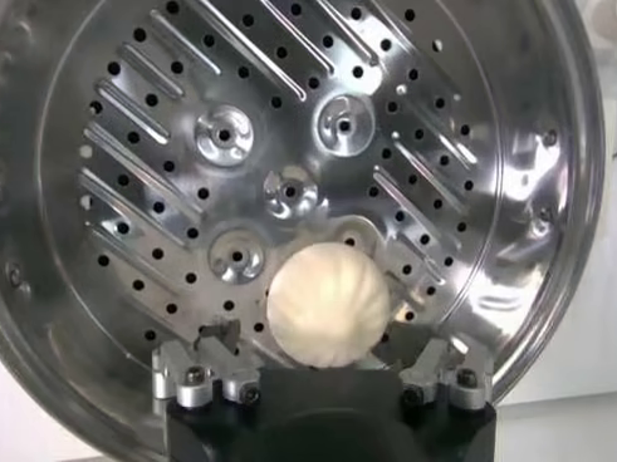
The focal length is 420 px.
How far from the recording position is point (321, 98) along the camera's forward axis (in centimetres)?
24.7

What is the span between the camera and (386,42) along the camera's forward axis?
248mm

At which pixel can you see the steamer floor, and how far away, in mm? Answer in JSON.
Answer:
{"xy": [42, 188], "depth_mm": 209}

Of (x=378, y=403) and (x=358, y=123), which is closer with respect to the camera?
(x=378, y=403)

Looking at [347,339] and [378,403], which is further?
[347,339]

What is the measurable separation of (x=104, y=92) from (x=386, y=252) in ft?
0.630

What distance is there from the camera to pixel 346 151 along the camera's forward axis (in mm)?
257

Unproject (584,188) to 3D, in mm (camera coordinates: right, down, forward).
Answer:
(140, -21, 214)

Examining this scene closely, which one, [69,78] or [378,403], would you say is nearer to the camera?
[378,403]

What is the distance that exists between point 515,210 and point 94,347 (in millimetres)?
262

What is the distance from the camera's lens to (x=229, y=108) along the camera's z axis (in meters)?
0.236

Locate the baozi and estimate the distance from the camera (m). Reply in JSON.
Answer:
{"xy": [328, 304], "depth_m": 0.235}

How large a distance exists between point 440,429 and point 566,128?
170mm

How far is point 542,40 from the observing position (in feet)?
0.677

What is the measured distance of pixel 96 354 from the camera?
21.9 cm

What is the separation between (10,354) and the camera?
169 millimetres

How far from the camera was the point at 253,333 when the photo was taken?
272 millimetres

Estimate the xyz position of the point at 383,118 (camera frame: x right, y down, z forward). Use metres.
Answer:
(0.046, -0.069, 0.258)

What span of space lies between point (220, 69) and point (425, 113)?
0.416 ft
